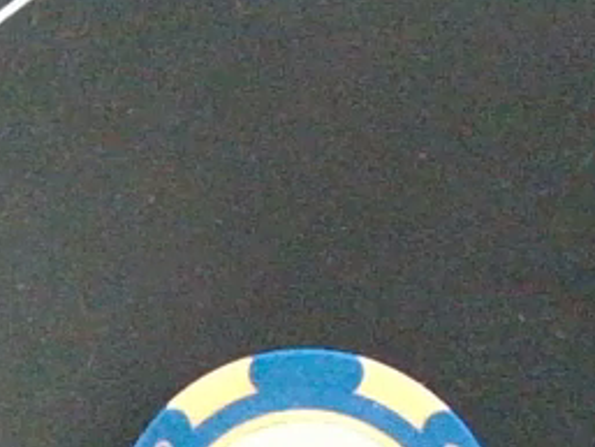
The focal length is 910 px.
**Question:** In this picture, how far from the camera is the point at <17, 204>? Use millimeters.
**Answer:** I'd say 101 millimeters.

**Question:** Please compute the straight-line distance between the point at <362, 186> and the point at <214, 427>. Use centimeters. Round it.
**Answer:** It comes to 3 centimeters.

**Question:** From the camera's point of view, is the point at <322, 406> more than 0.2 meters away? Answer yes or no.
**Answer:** No.

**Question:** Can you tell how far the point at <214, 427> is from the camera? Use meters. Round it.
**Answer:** Roughly 0.09 meters from the viewpoint.

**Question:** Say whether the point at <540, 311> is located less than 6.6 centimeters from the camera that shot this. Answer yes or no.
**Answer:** No.

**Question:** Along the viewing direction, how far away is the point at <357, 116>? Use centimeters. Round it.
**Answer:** Approximately 10 centimeters.

